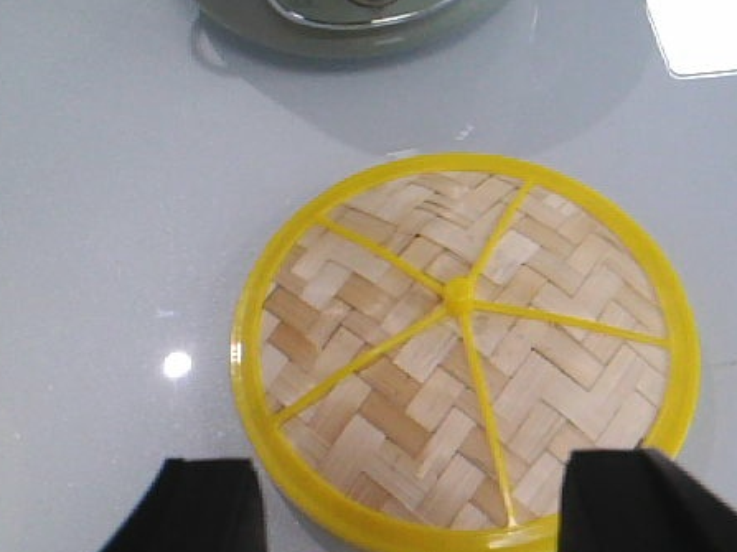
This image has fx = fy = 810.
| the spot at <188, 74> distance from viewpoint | 21 inches |
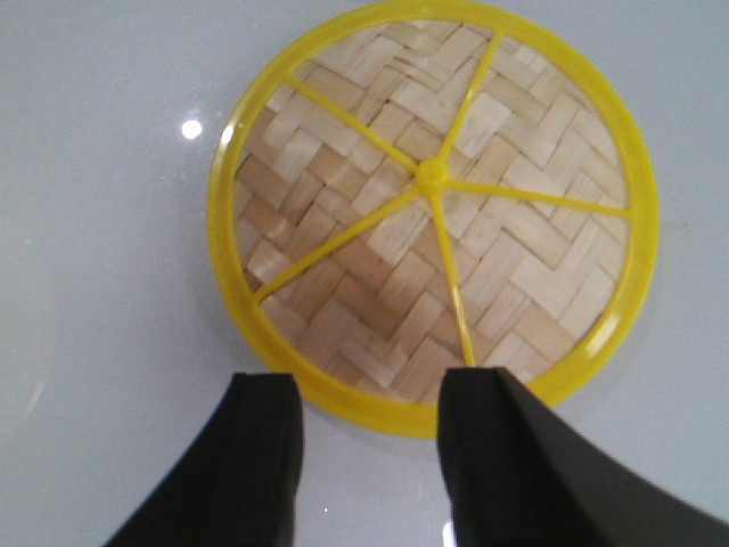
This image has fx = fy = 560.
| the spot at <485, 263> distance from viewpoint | 10 inches |
